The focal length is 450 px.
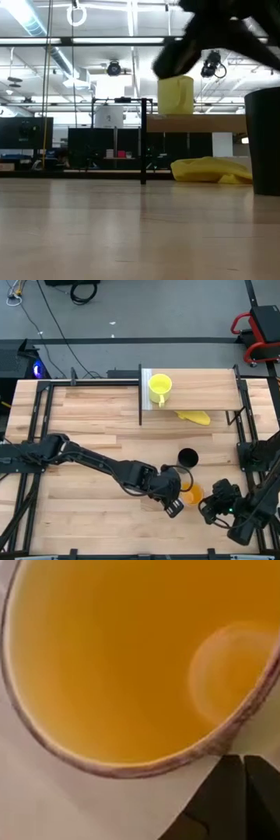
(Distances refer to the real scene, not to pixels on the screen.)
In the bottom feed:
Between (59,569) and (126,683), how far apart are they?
0.05 meters

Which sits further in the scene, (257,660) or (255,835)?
(257,660)

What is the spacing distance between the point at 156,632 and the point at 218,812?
121mm

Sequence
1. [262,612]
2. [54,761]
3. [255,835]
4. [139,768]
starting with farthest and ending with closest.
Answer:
[54,761] → [262,612] → [139,768] → [255,835]

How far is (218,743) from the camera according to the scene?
101mm

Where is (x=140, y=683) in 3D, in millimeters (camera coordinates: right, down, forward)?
(1, -6, 186)

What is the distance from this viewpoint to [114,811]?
8.83 inches

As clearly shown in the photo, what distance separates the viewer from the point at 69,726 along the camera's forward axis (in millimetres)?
143

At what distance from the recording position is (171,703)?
0.637ft

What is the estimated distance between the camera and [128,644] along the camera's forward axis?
17.9cm

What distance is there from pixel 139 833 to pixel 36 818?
6.2cm

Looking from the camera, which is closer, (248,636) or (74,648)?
(74,648)

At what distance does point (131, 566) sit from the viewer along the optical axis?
157mm

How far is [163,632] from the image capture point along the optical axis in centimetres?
18.7

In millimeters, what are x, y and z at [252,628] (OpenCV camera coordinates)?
(49, -31, 189)

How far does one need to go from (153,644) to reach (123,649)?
1.5 cm

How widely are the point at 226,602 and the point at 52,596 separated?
0.07m

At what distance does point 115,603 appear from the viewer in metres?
0.17

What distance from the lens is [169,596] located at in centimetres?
17.4

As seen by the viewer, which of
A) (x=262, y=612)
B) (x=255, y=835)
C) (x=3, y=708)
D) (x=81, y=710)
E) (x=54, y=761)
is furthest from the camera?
(x=3, y=708)

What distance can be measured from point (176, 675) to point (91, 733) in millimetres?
64

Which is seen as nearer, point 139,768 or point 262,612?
point 139,768

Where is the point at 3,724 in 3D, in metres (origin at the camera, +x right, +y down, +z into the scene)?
(-0.077, 0.014, 0.272)
